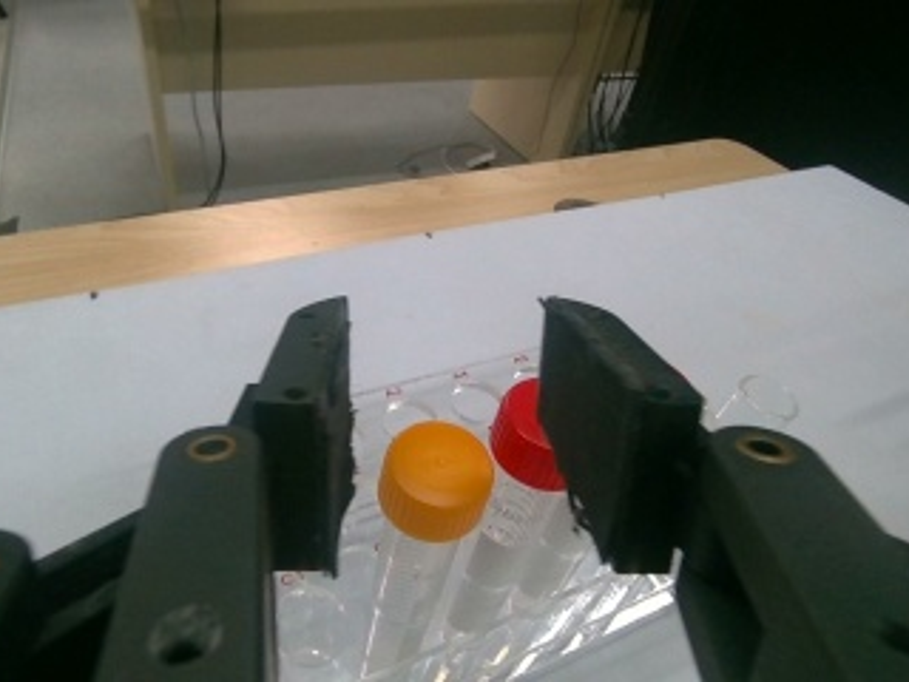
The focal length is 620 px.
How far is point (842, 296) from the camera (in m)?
0.39
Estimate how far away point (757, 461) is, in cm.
6.6
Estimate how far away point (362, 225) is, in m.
0.43
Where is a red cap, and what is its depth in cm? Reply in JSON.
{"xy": [524, 453], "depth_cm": 9.9}
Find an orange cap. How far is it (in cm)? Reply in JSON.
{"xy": [436, 475], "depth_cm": 9.6}
